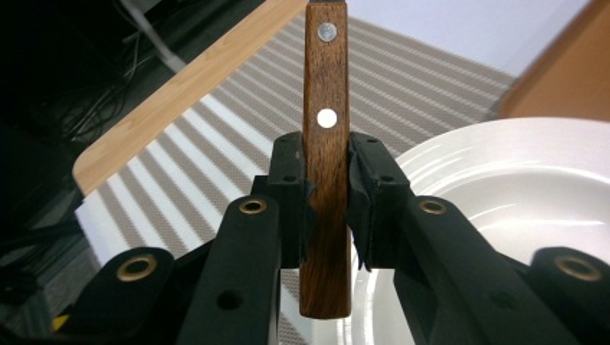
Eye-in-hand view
- The wooden handle near 325,144 is how far from the camera? Answer in feet. Answer in JSON.
- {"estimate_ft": 0.3}
- The surface at 167,132 is how far from the camera? Answer in feet. Answer in JSON.
- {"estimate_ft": 1.0}
- The surface at 104,75 is how far from the camera? Answer in feet. Answer in JSON.
- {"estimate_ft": 4.7}
- The surface at 10,117 is how far from the camera? Answer in feet. Answer in JSON.
- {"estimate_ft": 4.4}
- The surface at 89,107 is how far from the camera? Answer in feet. Answer in JSON.
- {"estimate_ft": 5.2}
- The surface at 130,108 is how far from the camera? Answer in feet. Answer in JSON.
- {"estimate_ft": 4.9}
- Let me know the depth of the surface at 74,252. Answer in feet. Answer in JSON.
- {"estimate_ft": 4.0}
